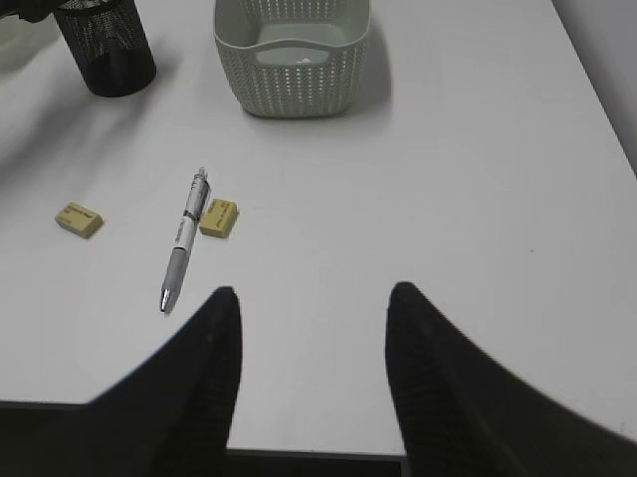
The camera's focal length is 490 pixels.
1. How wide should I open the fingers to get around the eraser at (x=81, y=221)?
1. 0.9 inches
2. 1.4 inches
1.
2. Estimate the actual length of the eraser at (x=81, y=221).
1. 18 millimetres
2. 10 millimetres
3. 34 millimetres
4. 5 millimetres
3.
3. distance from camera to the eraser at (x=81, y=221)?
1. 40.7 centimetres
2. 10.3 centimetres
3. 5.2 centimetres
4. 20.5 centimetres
1.
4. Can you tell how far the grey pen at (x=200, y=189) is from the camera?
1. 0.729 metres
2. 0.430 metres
2.
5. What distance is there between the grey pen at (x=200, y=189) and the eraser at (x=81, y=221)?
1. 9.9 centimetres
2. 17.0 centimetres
1.
